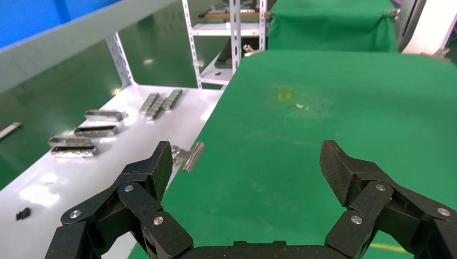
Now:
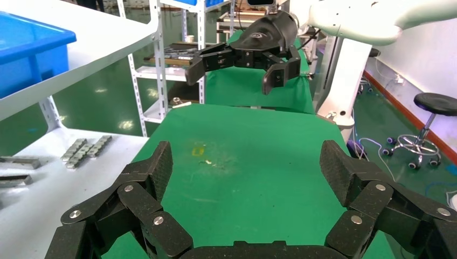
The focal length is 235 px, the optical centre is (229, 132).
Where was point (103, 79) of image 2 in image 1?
[155, 46]
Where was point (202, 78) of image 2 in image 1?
[264, 31]
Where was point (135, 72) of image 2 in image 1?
[192, 29]
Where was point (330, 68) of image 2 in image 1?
[415, 7]
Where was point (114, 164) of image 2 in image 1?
[189, 116]
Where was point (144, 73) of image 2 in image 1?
[201, 30]
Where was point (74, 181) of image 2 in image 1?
[154, 131]
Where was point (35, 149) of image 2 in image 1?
[116, 103]
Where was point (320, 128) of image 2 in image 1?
[430, 68]
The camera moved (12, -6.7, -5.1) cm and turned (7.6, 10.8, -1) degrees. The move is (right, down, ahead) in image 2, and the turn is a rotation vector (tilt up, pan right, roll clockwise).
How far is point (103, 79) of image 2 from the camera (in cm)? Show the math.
In image 1: (155, 46)
Lens distortion: small
Without the rotation = (155, 46) rotated by (-7.6, -10.8, 1) degrees = (108, 73)
Shift in y = 73 - 79 = -6 px, too small to triangulate
Depth by eye ≈ 361.7 cm
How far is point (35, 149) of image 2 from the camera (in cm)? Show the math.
In image 1: (116, 103)
Lens distortion: small
Without the rotation = (116, 103) rotated by (-7.6, -10.8, 1) degrees = (57, 130)
Shift in x = 57 - 35 = 22 px
Pixels from centre = 57 - 229 = -172 px
Depth = (focal length × move right - pixels from centre × move ahead) / shift = (235 × 12 - (-172) × (-5.1)) / 22 = (2820 - 877.2) / 22 = 1942.8 / 22 = 88.3 cm
